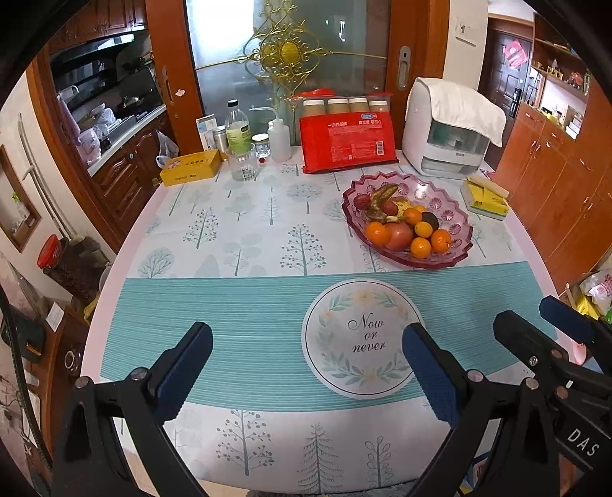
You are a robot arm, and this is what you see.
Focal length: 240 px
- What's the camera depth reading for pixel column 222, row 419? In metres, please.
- 0.268m
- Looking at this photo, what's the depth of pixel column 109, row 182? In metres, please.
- 1.019m
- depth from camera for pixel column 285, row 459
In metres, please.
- 0.234m
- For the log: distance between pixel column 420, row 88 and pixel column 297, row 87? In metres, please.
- 0.371m
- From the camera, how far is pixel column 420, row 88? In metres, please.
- 0.448m
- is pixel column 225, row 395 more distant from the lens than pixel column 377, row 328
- No
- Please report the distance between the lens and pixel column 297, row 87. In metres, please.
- 0.589m
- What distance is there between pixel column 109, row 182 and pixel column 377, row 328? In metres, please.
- 1.584m
